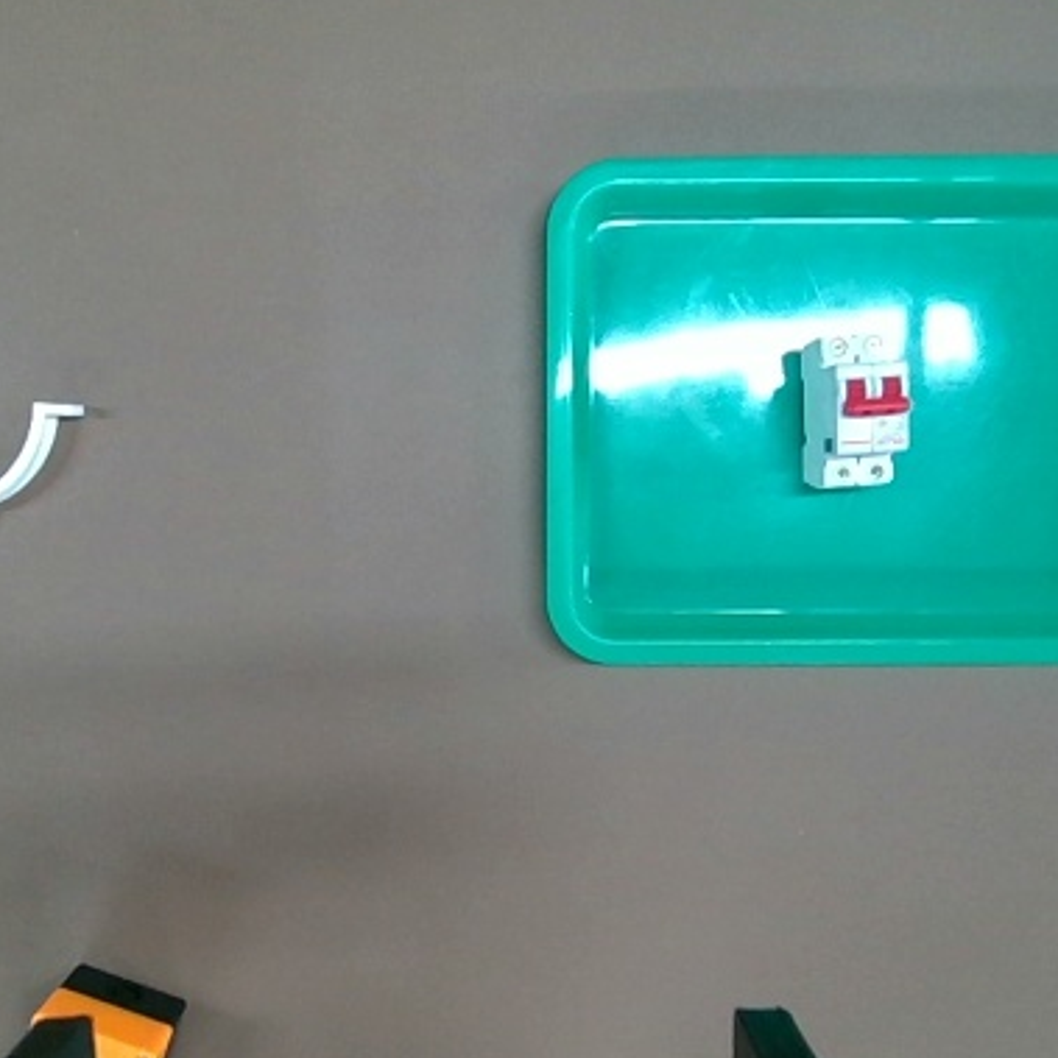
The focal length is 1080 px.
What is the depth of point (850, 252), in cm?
58.2
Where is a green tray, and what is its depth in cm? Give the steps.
Location: (1028, 277)
Opposite edges: (870, 160), (870, 662)
Span in pixels = 662 - 160 = 502 px
Real span ~ 26.1 cm
Distance = focal length * real span / span in pixels = 1080 * 26.1 / 502 = 56.2 cm
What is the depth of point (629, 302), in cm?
58.9
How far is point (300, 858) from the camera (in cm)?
63.8
